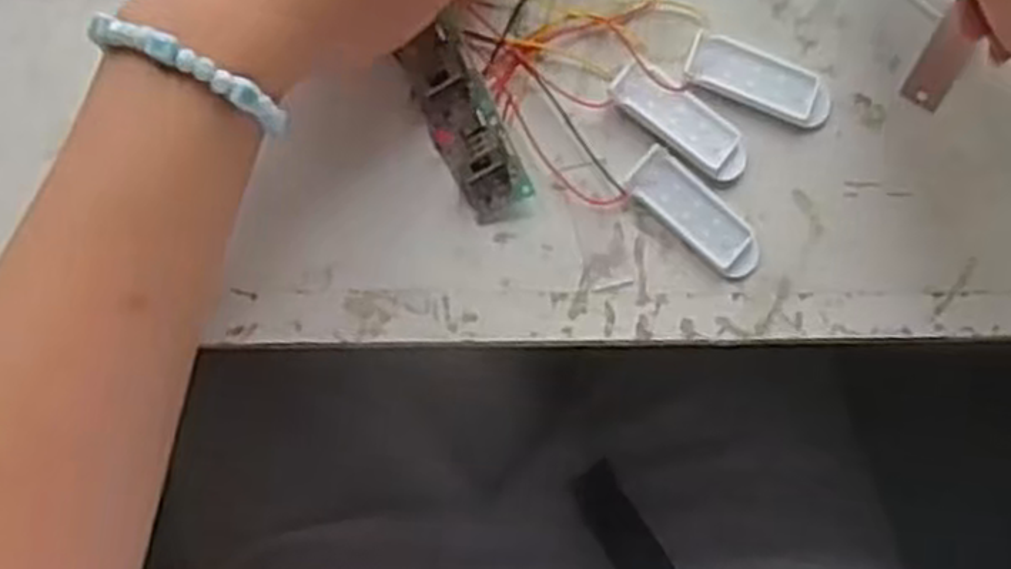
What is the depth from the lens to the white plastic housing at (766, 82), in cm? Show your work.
Opposite edges: (688, 52), (830, 111)
Physical span parallel to the image plane ≈ 5.9 cm
Span in pixels = √((830 - 688)² + (111 - 52)²) = 154 px
Focal length ≈ 1060 px
Distance from the camera = focal length · physical span / span in pixels = 1060 · 5.9 / 154 = 40.6 cm
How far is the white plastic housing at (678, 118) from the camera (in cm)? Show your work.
Opposite edges: (618, 74), (744, 170)
Physical span parallel to the image plane ≈ 6.0 cm
Span in pixels = √((744 - 618)² + (170 - 74)²) = 158 px
Distance from the camera = focal length · physical span / span in pixels = 1060 · 6.0 / 158 = 40.3 cm
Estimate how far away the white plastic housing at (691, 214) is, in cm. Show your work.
Opposite edges: (636, 163), (756, 267)
Physical span parallel to the image plane ≈ 6.0 cm
Span in pixels = √((756 - 636)² + (267 - 163)²) = 159 px
Distance from the camera = focal length · physical span / span in pixels = 1060 · 6.0 / 159 = 40.0 cm
